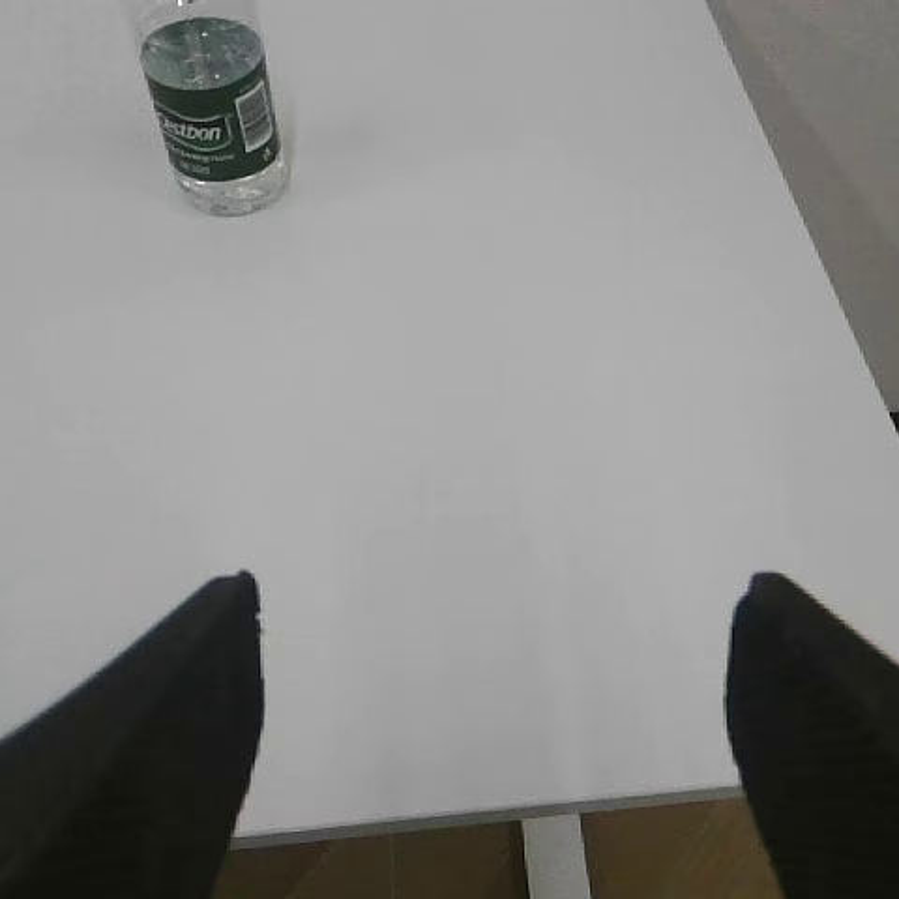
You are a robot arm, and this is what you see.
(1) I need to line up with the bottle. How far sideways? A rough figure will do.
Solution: left 12 cm
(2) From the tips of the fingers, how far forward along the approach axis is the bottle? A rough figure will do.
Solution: approx. 35 cm
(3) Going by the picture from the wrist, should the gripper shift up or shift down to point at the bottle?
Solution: up
